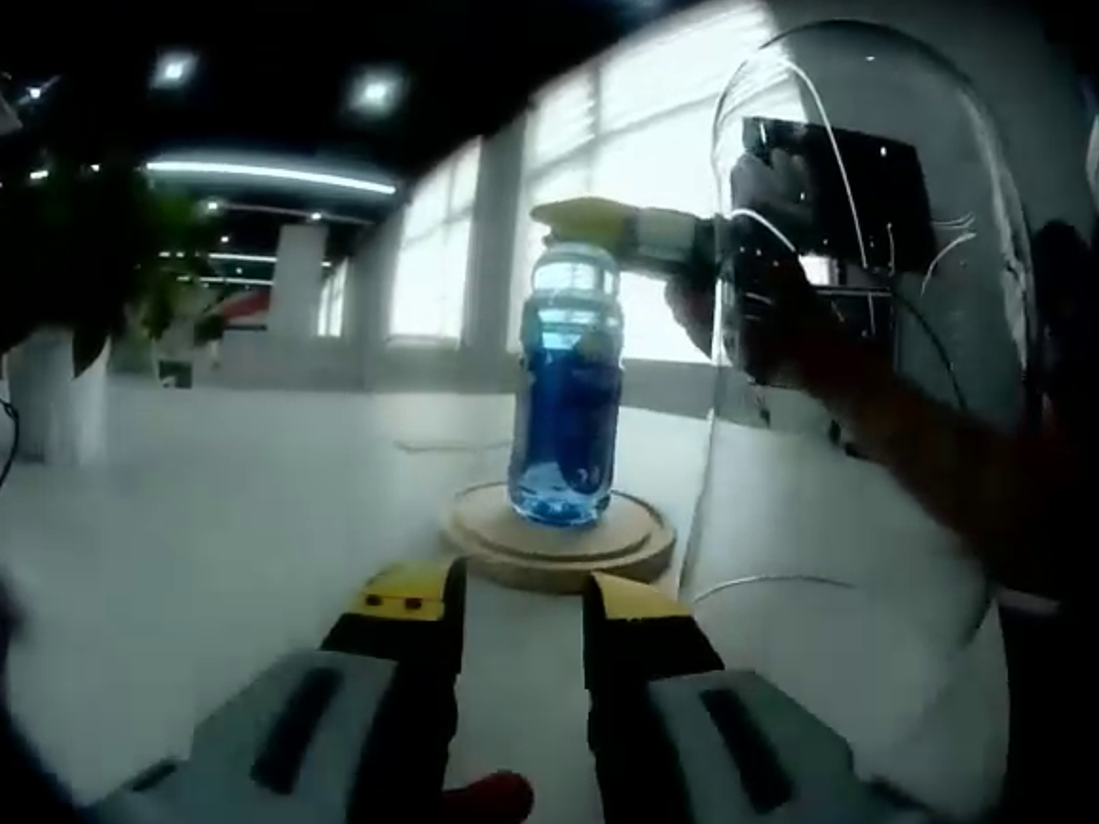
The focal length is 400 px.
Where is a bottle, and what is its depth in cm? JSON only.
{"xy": [572, 327], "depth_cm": 23.7}
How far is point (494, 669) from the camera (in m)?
0.137
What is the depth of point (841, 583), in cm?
18.3
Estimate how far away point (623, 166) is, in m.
1.758
